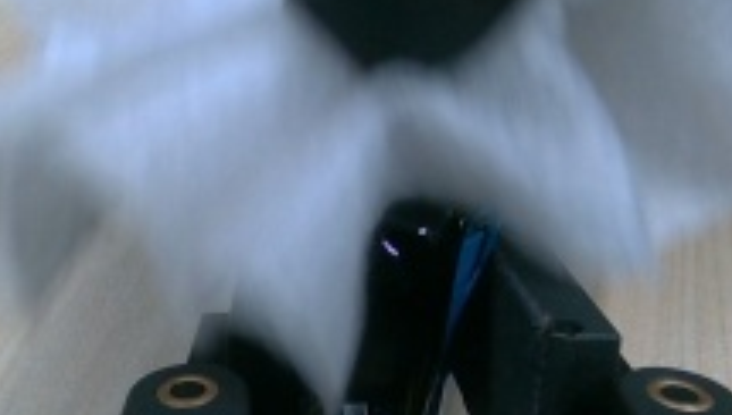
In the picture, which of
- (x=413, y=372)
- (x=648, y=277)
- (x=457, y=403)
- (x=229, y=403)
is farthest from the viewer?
(x=648, y=277)

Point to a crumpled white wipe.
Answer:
(165,137)

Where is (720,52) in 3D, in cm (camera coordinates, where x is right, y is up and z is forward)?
(4.4, 1.9, 9.5)

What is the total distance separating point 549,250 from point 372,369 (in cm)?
2.4

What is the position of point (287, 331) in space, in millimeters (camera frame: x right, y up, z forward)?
(-8, -12, 73)

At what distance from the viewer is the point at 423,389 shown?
3.51 inches

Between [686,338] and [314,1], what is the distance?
0.115 meters

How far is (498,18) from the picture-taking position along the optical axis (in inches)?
3.06

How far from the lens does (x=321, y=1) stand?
0.068 m

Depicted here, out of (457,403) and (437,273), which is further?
(457,403)

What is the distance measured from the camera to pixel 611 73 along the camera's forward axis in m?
0.095

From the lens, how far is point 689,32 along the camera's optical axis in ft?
0.305

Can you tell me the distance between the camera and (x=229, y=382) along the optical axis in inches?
2.71

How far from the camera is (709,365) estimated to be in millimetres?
146

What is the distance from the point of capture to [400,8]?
68 millimetres

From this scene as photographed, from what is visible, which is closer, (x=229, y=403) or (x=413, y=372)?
(x=229, y=403)

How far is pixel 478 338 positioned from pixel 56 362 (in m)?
0.088
